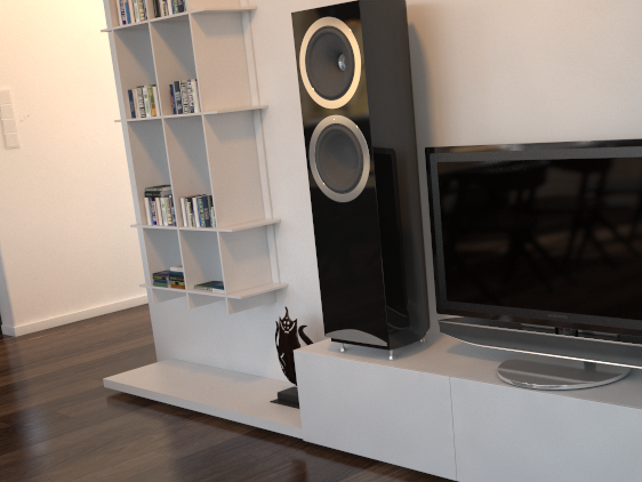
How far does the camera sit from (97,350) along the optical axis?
16.1ft

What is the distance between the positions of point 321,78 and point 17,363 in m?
2.57

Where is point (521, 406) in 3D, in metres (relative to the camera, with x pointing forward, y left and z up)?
(2.56, -0.51, -0.42)

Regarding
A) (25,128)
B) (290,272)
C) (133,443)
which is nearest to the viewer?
(133,443)

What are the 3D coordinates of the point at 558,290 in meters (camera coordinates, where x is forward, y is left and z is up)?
(2.62, -0.61, -0.13)

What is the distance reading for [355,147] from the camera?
9.47ft

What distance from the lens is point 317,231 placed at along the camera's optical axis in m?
3.05

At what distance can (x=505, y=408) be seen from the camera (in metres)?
2.59

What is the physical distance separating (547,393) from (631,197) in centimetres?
51

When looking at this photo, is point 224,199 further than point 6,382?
No

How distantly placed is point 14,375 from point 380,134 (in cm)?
251

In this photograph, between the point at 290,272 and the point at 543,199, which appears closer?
the point at 543,199

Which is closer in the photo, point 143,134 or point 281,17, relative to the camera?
point 281,17

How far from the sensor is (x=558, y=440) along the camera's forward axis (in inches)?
97.9

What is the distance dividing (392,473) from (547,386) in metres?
0.64

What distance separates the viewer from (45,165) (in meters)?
5.54

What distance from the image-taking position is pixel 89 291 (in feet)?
18.8

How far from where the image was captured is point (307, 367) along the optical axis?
3.15 meters

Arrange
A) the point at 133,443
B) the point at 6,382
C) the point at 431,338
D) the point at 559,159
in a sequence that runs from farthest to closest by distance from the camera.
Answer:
the point at 6,382
the point at 133,443
the point at 431,338
the point at 559,159

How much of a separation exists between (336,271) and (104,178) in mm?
3078

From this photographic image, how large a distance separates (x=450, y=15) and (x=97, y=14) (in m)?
3.25

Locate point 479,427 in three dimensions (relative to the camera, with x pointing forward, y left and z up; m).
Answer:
(2.67, -0.43, -0.50)

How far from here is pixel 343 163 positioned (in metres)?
2.99
